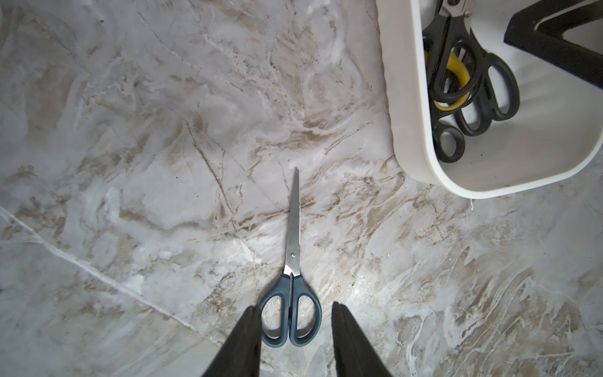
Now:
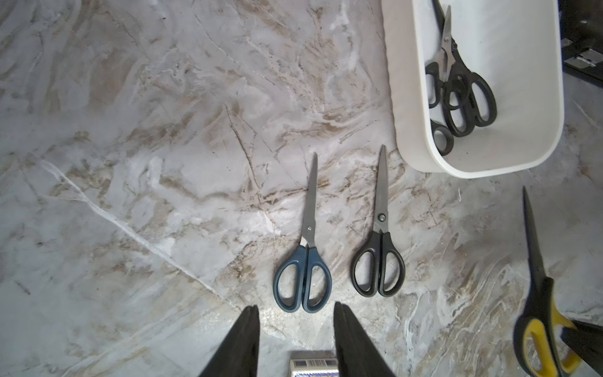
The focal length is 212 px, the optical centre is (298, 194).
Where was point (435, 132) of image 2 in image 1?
[442, 134]
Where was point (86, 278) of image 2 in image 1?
[53, 323]
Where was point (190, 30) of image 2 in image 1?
[135, 32]
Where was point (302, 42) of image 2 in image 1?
[273, 34]
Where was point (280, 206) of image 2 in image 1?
[259, 232]
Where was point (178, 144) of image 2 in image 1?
[135, 171]
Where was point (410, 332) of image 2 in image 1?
[413, 356]
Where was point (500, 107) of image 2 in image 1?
[523, 97]
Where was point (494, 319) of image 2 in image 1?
[510, 337]
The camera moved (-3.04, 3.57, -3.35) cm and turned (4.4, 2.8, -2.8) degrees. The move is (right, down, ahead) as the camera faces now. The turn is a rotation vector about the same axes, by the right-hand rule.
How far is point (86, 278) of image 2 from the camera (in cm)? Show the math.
Match in image 1: (53, 323)
Lens distortion: small, but non-square pixels can throw off triangulation
Depth by eye ~ 20.5 cm
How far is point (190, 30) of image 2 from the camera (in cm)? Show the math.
Match in image 1: (135, 32)
Lens distortion: small, but non-square pixels can throw off triangulation
Depth by eye ~ 21.4 cm
